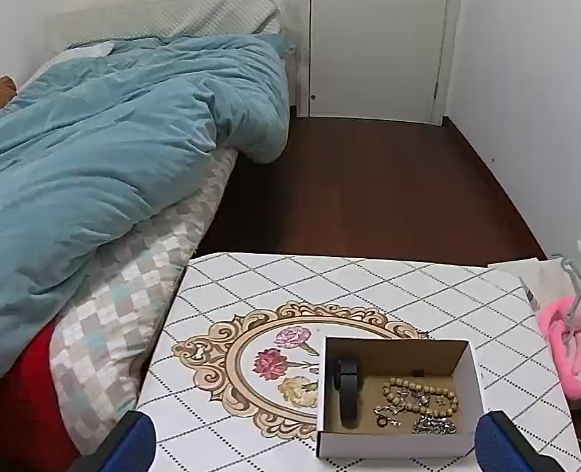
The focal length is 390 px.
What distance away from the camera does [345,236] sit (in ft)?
4.666

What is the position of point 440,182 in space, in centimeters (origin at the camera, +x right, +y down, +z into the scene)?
(71.5, -27.6, 177.0)

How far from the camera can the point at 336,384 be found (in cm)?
44.7

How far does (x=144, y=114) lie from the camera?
724 millimetres

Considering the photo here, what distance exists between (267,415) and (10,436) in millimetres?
472

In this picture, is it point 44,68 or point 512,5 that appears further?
point 44,68

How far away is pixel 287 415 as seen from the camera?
1.375ft

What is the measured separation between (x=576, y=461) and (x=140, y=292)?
2.179 ft

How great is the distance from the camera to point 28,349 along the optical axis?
42.3cm

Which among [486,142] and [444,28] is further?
[444,28]

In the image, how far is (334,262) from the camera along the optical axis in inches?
24.97

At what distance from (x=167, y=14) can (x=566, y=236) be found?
224.1 centimetres

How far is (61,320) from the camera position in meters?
0.475

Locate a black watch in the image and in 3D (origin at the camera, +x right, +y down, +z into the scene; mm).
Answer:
(347,391), at (61, 169, 398)

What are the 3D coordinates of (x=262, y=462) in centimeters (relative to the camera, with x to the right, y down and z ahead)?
(-3.4, 24.4, 37.2)

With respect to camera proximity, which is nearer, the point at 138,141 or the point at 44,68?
the point at 138,141

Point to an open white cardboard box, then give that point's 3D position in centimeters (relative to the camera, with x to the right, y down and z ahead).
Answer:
(391, 444), at (10.2, 20.8, 34.2)

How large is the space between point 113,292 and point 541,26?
63.89 inches

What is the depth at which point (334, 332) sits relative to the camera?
1.697ft

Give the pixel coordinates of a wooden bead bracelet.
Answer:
[420, 393]

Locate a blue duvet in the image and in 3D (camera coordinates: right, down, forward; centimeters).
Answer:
(23,204), at (-38.6, -6.2, 46.9)

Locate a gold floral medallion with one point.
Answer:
(258, 370)
